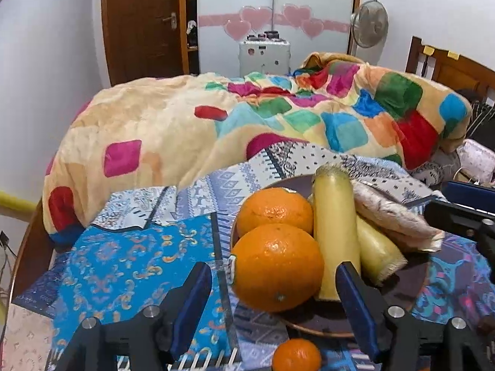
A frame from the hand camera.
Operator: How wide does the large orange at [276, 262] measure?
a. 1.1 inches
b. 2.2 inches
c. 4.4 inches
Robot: b.
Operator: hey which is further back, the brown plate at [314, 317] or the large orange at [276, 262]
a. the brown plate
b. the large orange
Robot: a.
